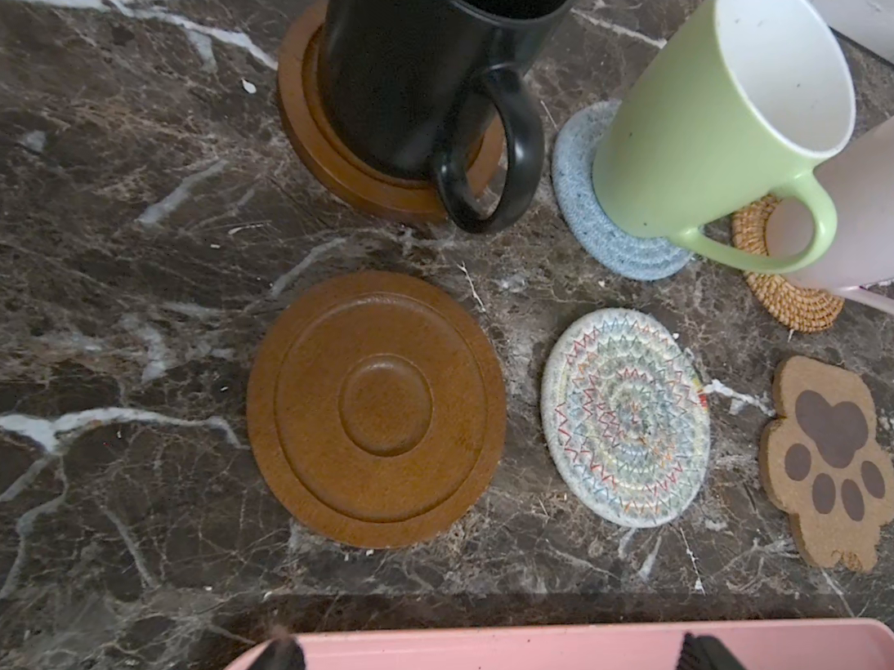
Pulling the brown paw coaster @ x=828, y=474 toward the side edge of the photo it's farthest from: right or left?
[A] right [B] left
B
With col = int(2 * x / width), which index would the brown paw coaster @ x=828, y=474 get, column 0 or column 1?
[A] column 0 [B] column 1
B
